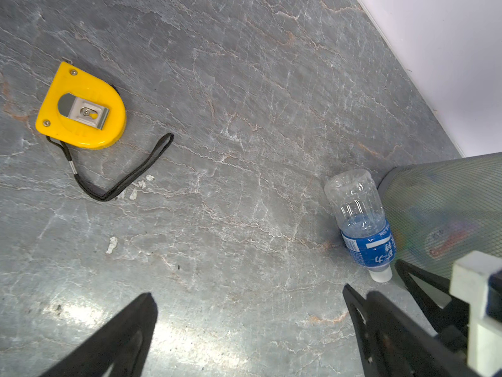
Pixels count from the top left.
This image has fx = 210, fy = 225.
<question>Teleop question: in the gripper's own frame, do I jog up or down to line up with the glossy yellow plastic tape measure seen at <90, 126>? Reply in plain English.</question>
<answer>In gripper coordinates, the vertical direction toward the glossy yellow plastic tape measure seen at <90, 126> is up.</answer>
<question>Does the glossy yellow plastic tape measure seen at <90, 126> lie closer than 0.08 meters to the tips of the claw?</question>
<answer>no</answer>
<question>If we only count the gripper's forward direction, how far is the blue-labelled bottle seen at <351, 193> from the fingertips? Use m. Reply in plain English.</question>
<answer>Counting only the direction the gripper points, the blue-labelled bottle seen at <351, 193> is ahead of the jaw tips by 0.177 meters.</answer>
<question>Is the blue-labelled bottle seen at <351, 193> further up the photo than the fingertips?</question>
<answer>Yes.</answer>
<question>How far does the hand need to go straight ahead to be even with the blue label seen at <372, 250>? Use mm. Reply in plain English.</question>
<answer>In the pointing direction, the distance still to close between the jaws and the blue label seen at <372, 250> is 156 millimeters.</answer>
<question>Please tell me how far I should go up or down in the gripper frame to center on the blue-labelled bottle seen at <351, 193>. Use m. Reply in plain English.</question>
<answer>For the arm to point straight at the blue-labelled bottle seen at <351, 193>, its up/down shift in the gripper's own frame is 0.043 meters down.</answer>
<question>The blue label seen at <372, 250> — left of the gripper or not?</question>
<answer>no</answer>
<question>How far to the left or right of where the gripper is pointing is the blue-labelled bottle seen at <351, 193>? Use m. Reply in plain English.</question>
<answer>Seen from the wrist camera, the blue-labelled bottle seen at <351, 193> is offset from the fingertips by 0.124 meters to the right.</answer>
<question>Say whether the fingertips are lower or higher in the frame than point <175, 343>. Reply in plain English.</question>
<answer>In the frame, the fingertips appear higher than point <175, 343>.</answer>
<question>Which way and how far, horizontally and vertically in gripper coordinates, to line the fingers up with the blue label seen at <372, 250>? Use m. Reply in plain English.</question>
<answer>The alignment correction needed for the blue label seen at <372, 250> in the gripper's own frame is 0.159 meters to the right and 0.114 meters down.</answer>
